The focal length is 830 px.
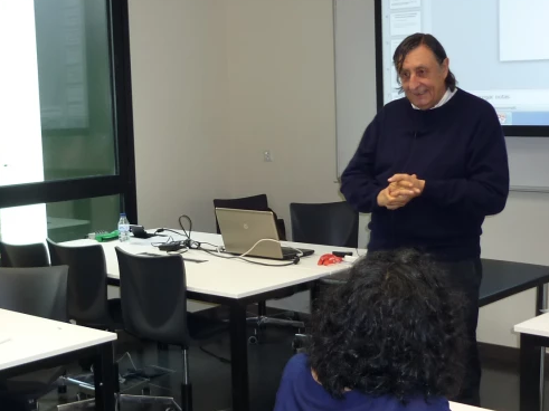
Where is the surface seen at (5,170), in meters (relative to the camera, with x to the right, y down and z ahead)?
(-1.73, -0.23, 5.24)

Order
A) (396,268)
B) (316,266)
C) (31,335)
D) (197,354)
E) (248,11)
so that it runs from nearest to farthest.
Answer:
(396,268)
(31,335)
(316,266)
(197,354)
(248,11)

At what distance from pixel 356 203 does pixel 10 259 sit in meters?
2.03

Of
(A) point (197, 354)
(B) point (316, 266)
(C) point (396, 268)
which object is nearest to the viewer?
(C) point (396, 268)

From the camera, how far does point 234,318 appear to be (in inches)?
142

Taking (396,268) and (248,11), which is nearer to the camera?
(396,268)

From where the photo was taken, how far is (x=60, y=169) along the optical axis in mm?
5622

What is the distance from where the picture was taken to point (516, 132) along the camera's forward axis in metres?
4.76

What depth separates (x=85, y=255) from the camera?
4.16 metres

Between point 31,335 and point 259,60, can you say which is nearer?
point 31,335

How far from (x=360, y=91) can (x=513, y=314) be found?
179 centimetres

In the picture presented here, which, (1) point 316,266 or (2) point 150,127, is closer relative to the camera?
(1) point 316,266

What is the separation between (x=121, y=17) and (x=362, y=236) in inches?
90.6

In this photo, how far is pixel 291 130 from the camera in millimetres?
6291

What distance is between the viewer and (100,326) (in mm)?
4378

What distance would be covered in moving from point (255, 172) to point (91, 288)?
8.39 feet

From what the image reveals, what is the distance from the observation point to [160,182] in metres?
6.18

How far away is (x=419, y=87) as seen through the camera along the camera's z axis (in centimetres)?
328

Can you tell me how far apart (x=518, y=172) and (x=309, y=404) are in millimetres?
3791

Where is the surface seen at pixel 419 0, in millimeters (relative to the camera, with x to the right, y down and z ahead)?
(860, -1219, 5009)

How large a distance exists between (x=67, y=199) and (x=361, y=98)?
7.01 feet

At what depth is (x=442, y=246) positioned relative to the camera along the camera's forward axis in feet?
11.0

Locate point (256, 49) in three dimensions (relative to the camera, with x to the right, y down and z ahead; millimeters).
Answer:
(-140, -1213, 6464)
